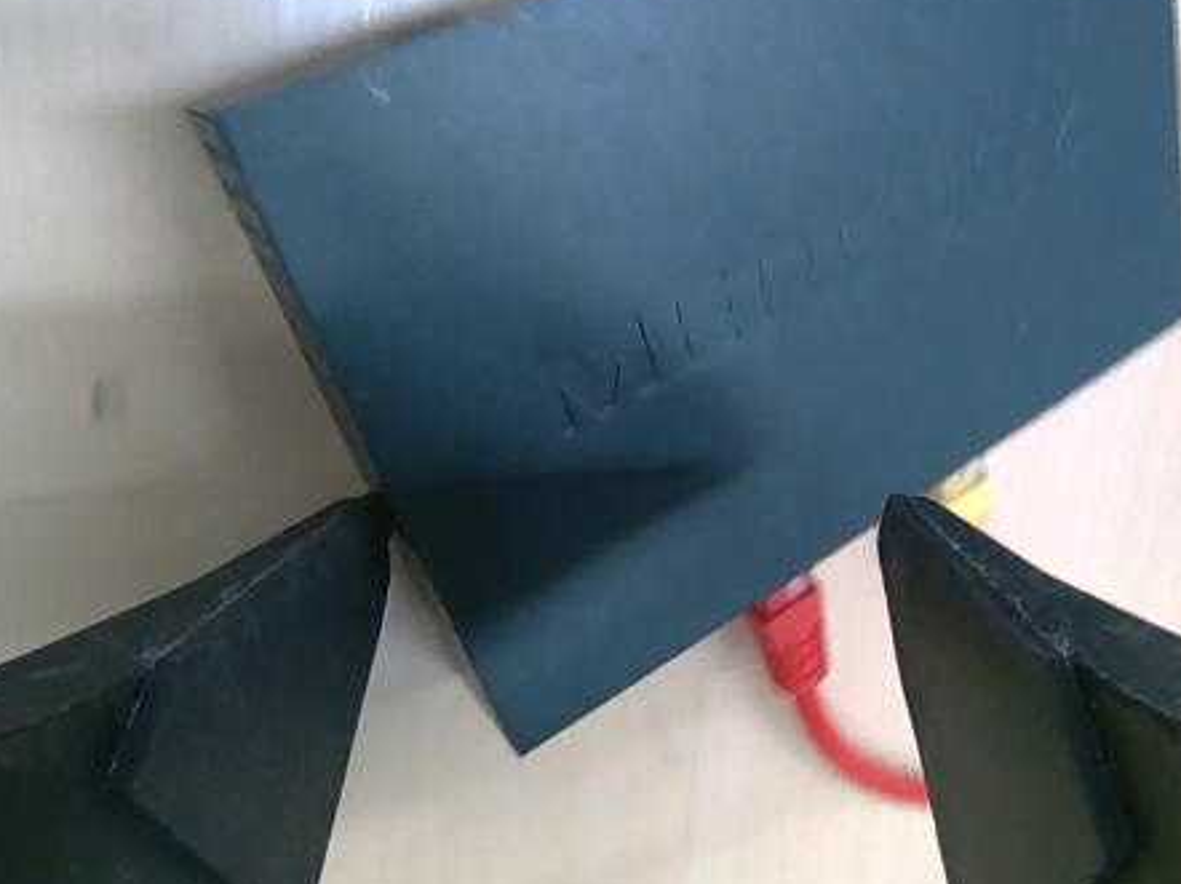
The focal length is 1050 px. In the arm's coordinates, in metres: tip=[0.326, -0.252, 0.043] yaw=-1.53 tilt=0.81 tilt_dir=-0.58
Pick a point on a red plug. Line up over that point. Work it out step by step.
Red plug: pixel (794, 628)
Spot straight below the gripper: (632, 515)
Offset right in the image ≈ 0.047 m
Offset up in the image ≈ -0.041 m
Image right, in the arm's axes = (cos(yaw), sin(yaw)) = (cos(-1.53), sin(-1.53)) = (0.041, -0.999)
Image up, in the arm's axes = (-sin(yaw), cos(yaw)) = (0.999, 0.041)
Move = offset right × image right + offset up × image up = 0.047 × (0.041, -0.999) + (-0.041) × (0.999, 0.041) = (-0.039, -0.049) m
New position = tip + move = (0.326, -0.252) + (-0.039, -0.049) = (0.287, -0.301) m
Distance to move = √((-0.039)² + (-0.049)²) = 0.063 m
Lined up before the move (within 0.02 m)? 0.063 ≥ 0.02, so no
